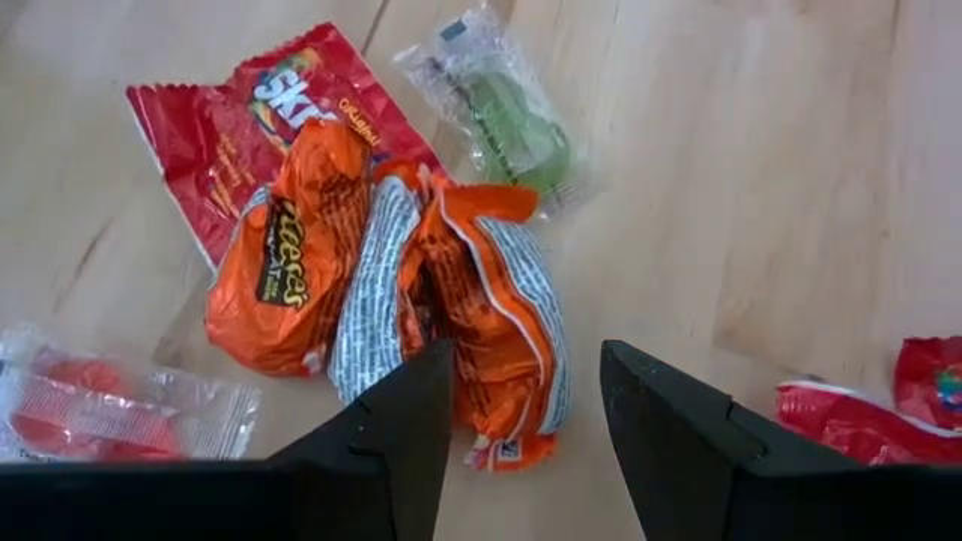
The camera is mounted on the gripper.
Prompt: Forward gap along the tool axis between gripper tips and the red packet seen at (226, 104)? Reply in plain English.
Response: In the gripper's forward direction, the gap from the tips to the red packet seen at (226, 104) measures 6.6 centimetres.

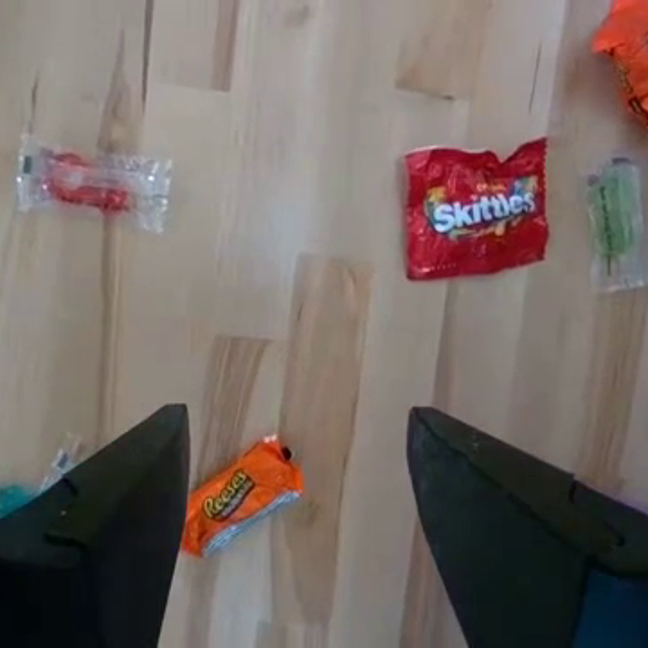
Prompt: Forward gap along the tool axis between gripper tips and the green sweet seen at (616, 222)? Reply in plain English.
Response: In the gripper's forward direction, the gap from the tips to the green sweet seen at (616, 222) measures 22.6 centimetres.

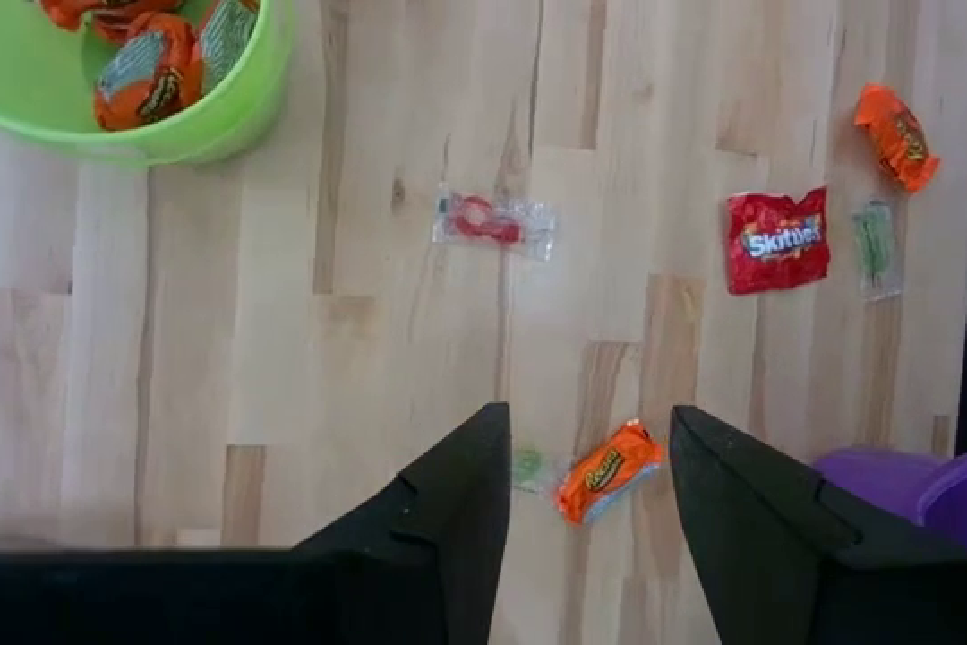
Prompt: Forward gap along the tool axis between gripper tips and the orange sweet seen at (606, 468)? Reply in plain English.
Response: In the gripper's forward direction, the gap from the tips to the orange sweet seen at (606, 468) measures 23.6 centimetres.

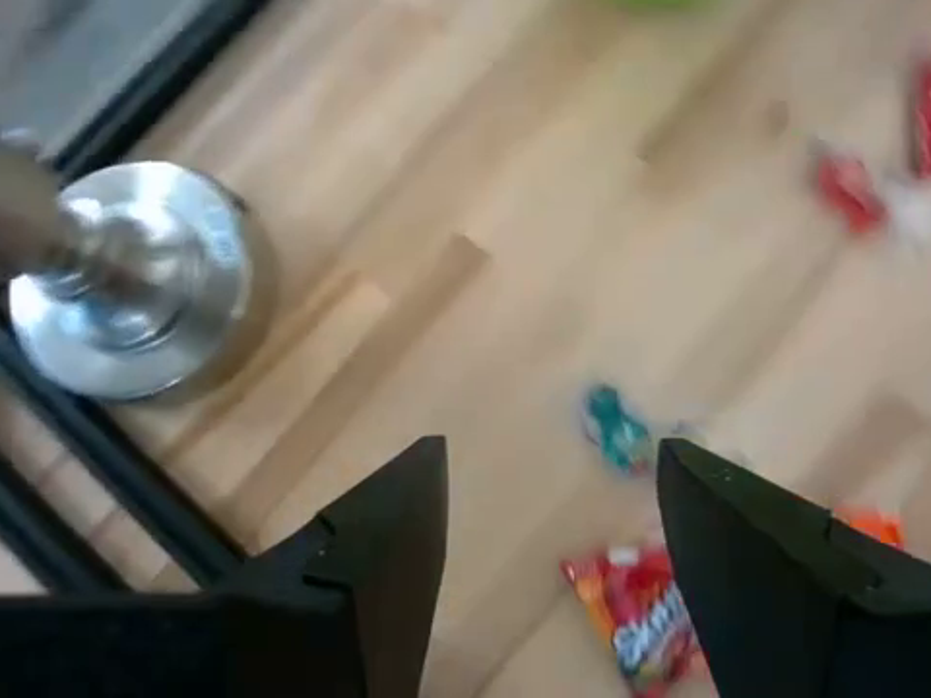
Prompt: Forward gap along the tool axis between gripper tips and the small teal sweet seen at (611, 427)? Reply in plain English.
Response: In the gripper's forward direction, the gap from the tips to the small teal sweet seen at (611, 427) measures 19.2 centimetres.

